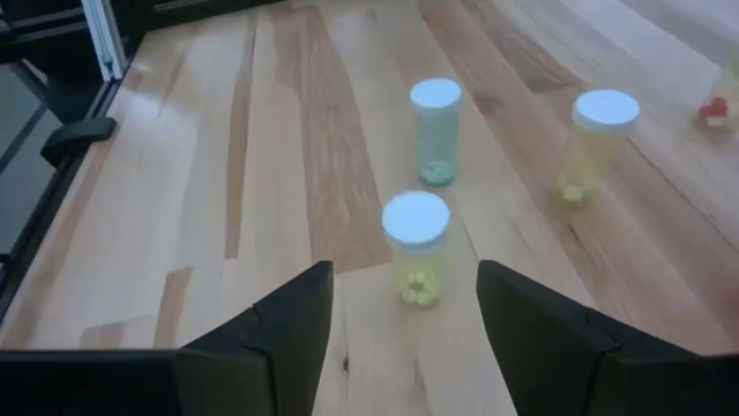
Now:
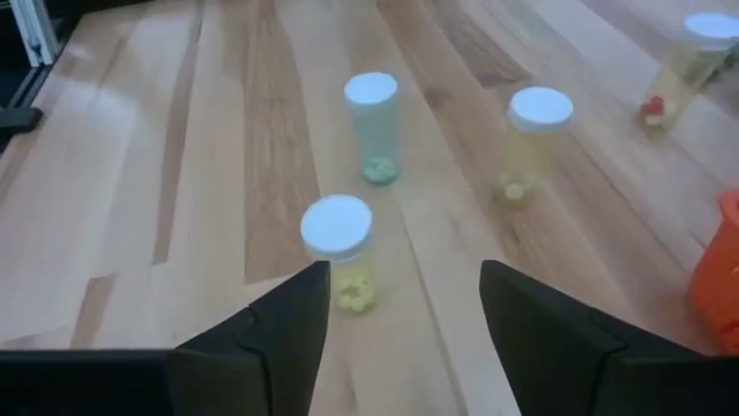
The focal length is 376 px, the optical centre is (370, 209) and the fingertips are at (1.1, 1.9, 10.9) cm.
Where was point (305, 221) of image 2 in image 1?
[385, 214]
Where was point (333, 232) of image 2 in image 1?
[412, 225]
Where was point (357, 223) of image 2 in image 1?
[435, 217]
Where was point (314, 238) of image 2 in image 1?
[395, 230]
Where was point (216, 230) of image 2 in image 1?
[281, 228]
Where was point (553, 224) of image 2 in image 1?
[614, 226]
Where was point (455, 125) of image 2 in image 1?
[507, 129]
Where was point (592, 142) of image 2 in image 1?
[650, 144]
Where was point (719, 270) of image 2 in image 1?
out of view
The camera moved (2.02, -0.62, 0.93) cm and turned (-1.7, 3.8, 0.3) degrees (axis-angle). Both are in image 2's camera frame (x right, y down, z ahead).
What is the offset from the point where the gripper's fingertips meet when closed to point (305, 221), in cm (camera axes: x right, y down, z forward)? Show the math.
Same point in image 1: (385, 214)
Lens distortion: small
With the camera's turn undone = (385, 214) rotated by (1.7, -3.8, -0.3) degrees = (360, 203)
Parallax in x = 360 - 305 = 55 px
Pixels from centre = 360 - 370 = -10 px
Depth = (focal length × move right - pixels from centre × move ahead) / parallax = (376 × 2.02 - (-10) × 0.93) / 55 = (759.52 - (-9.3)) / 55 = 768.82 / 55 = 14.0 cm
Right of the camera = (x - centre x) × depth / focal length = (305 - 370) × 14.0 / 376 = -2.4 cm
Down from the camera = (y - centre y) × depth / focal length = (221 - 209) × 14.0 / 376 = 0.4 cm
Offset = (right, down, depth) - fingertips = (-2.4, 0.4, 14.0) - (1.1, 1.9, 10.9) = (-3.5, -1.5, 3.1) cm
Would closing now pinch that exact spot? no
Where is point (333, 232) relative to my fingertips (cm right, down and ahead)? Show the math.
Same point in image 1: (412, 225)
Lens distortion: small
With the camera's turn undone = (412, 225) rotated by (1.7, -3.8, -0.3) degrees = (387, 214)
Parallax in x = 387 - 333 = 54 px
Pixels from centre = 387 - 370 = 17 px
Depth = (focal length × move right - pixels from centre × move ahead) / parallax = (376 × 2.02 - 17 × 0.93) / 54 = (759.52 - 15.81) / 54 = 743.71 / 54 = 13.8 cm
Right of the camera = (x - centre x) × depth / focal length = (333 - 370) × 13.8 / 376 = -1.4 cm
Down from the camera = (y - centre y) × depth / focal length = (232 - 209) × 13.8 / 376 = 0.8 cm
Offset = (right, down, depth) - fingertips = (-1.4, 0.8, 13.8) - (1.1, 1.9, 10.9) = (-2.5, -1.1, 2.9) cm
Would closing now pinch that exact spot? no
